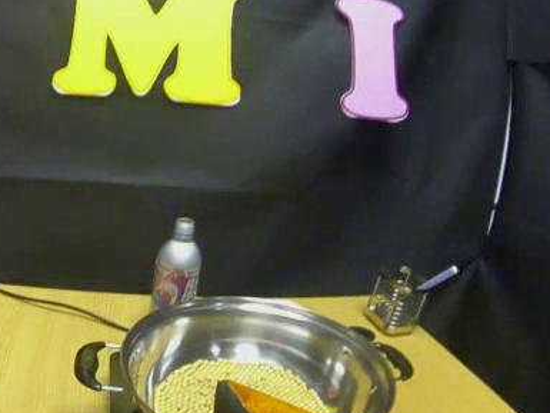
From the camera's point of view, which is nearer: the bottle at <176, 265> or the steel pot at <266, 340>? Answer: The steel pot is closer.
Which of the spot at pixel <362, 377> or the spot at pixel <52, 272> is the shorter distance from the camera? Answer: The spot at pixel <362, 377> is in front.
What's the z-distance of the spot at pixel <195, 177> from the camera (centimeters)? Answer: About 81.1 cm from the camera.
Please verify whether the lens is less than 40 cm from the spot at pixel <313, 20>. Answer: no
